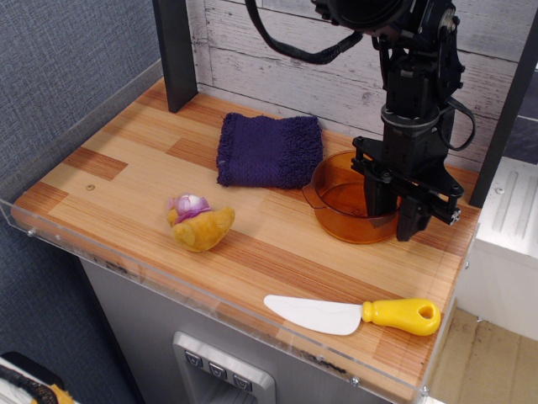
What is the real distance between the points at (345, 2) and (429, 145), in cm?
15.3
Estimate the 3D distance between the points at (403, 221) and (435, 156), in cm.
5.6
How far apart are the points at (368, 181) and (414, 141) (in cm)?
6.2
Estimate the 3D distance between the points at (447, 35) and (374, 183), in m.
0.131
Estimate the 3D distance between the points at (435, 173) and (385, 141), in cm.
4.4
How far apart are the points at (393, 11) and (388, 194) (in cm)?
19.5
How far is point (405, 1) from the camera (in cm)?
25.1
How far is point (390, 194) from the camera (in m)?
0.426
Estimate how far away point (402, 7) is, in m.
0.252
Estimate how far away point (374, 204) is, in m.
0.420
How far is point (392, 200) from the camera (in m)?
0.432
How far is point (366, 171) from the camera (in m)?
0.411
